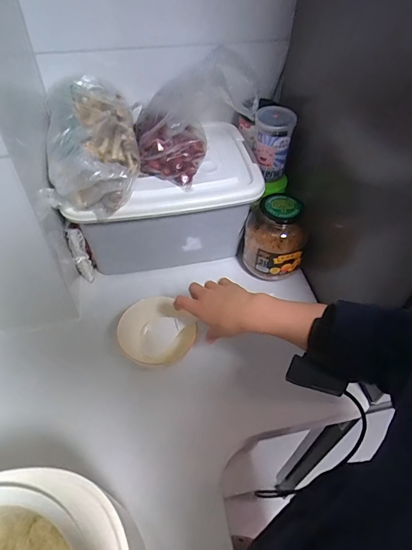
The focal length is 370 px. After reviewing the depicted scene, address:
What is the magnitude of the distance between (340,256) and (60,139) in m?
0.587

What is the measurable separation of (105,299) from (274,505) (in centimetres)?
51.3

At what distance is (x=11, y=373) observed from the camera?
2.228ft

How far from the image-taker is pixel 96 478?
55.1 centimetres

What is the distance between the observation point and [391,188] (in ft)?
2.485

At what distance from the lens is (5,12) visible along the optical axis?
0.626 meters

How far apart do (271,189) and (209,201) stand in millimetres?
191

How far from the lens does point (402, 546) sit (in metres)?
0.225

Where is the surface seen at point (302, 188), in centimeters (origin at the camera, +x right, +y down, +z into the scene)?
(20.8, -18.6, 80.7)

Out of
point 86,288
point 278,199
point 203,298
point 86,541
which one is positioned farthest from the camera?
point 86,288

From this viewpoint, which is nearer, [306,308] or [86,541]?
[86,541]

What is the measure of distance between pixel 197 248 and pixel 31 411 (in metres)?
0.491

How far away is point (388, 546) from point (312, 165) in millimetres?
686

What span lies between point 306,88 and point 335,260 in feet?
1.240

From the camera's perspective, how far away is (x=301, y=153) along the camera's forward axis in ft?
2.548

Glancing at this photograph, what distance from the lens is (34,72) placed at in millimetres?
698

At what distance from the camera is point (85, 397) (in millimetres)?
665

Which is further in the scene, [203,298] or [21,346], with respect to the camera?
[21,346]

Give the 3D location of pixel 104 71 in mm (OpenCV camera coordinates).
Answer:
(-214, -429, 791)

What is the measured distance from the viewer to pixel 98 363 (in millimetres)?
688

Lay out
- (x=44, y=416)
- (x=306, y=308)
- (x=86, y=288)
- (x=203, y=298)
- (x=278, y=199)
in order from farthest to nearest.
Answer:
(x=86, y=288) → (x=278, y=199) → (x=44, y=416) → (x=203, y=298) → (x=306, y=308)

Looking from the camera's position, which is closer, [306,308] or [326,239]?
[306,308]

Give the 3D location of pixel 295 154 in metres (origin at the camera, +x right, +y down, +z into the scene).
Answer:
(0.187, -0.251, 0.781)
